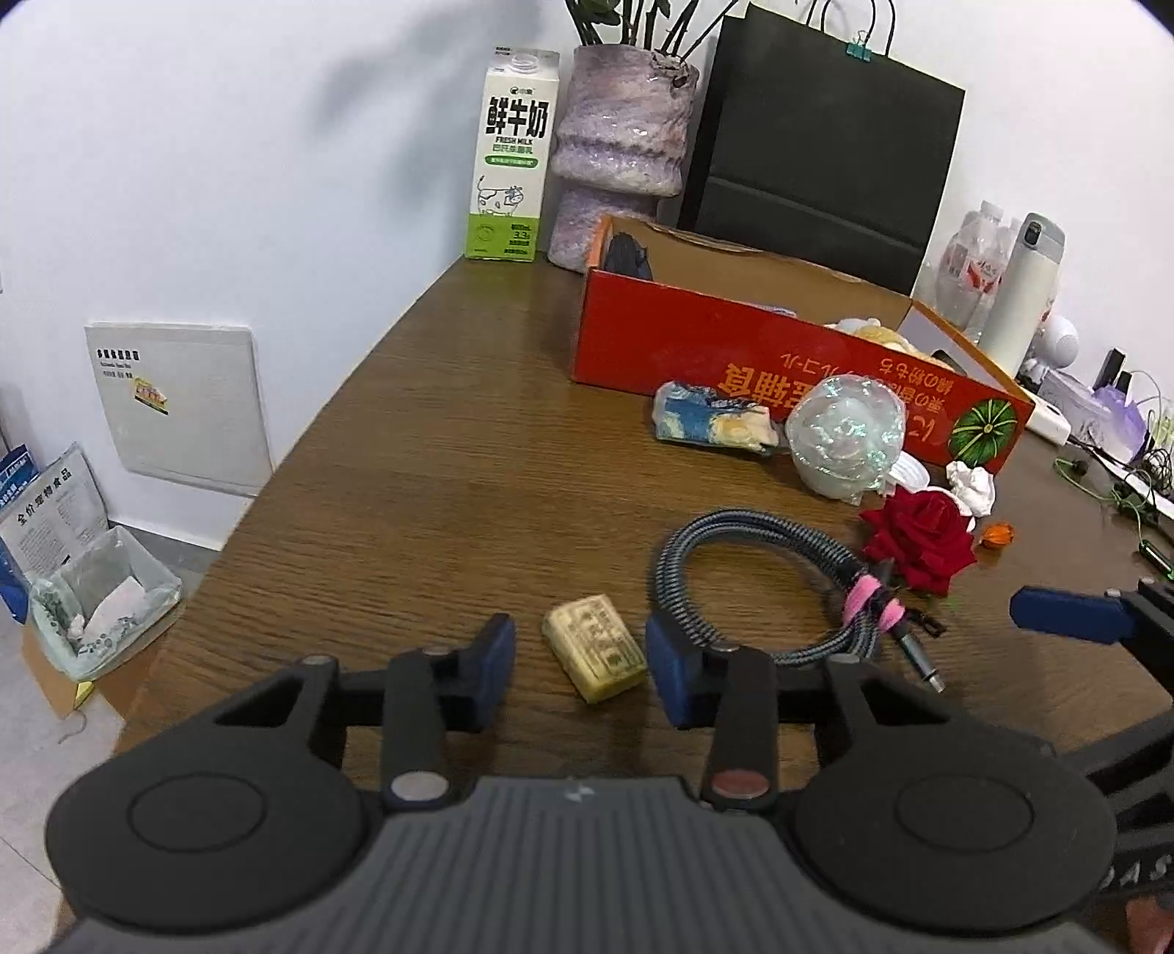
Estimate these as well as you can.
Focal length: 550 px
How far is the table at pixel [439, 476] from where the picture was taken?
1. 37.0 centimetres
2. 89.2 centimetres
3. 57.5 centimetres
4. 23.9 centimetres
4
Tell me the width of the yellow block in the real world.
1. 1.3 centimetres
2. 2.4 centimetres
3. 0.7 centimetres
2
